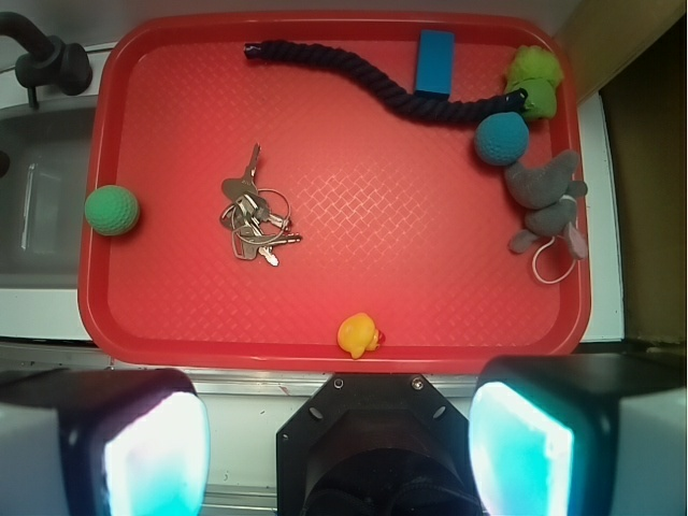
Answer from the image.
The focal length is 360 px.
- For this image, determine the depth of the surface at (x=220, y=405).
- Approximately 0.288 m.
- What's the camera's distance to the surface at (x=62, y=195)?
- Approximately 0.319 m.
- Find the depth of the surface at (x=248, y=211).
- Approximately 0.291 m.
- Guess how far the surface at (x=299, y=234) is from the lens.
- Approximately 0.290 m.
- please estimate depth for the surface at (x=648, y=243)
- Approximately 0.258 m.
- Work out how far the surface at (x=498, y=271) is from the camera's viewpoint.
- Approximately 0.281 m.
- Compute the norm of the vector from the surface at (x=397, y=247) to the surface at (x=299, y=234).
- Approximately 0.080 m.
- Estimate how far from the lens the surface at (x=397, y=247) is.
- Approximately 0.286 m.
